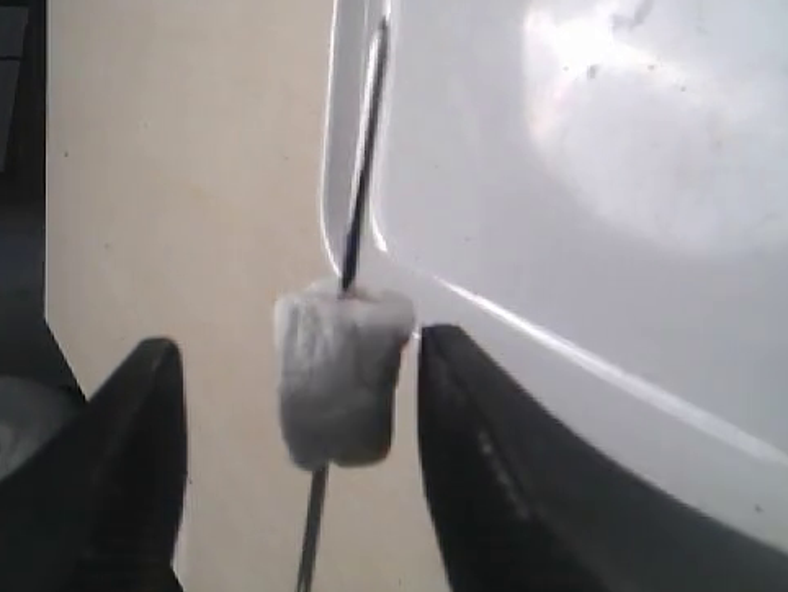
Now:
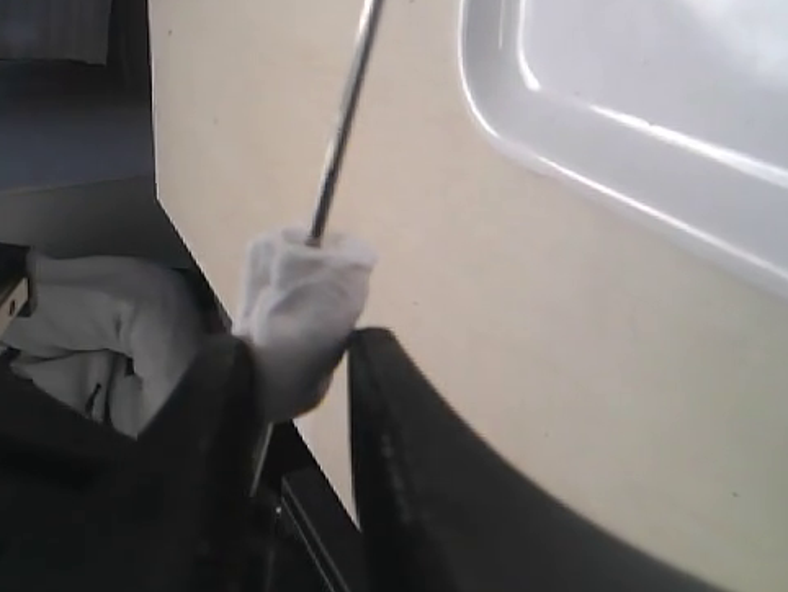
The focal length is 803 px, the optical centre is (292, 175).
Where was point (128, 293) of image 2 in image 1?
[8, 415]
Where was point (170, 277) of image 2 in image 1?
[56, 397]
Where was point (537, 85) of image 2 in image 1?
[384, 247]
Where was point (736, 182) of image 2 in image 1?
[539, 353]
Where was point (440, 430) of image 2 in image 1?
on the gripper
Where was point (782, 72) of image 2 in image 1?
[568, 262]
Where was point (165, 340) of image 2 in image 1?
hidden
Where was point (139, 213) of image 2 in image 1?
[27, 328]
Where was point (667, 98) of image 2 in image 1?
[486, 273]
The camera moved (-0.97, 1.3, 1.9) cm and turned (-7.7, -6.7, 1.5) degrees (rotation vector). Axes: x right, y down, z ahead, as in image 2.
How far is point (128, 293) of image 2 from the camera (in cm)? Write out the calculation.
Match in image 1: (8, 415)
Lens distortion: small
Corrected for the turn = (8, 415) rotated by (7.7, 6.7, -1.5) degrees = (121, 301)
Parallax in y = 301 - 293 = 8 px, too small to triangulate
Depth by eye ≈ 119.9 cm
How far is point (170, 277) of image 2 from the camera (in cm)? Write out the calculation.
Match in image 1: (56, 397)
Lens distortion: small
Corrected for the turn = (56, 397) rotated by (7.7, 6.7, -1.5) degrees = (164, 285)
Parallax in y = 285 - 277 = 8 px, too small to triangulate
Depth by eye ≈ 122.2 cm
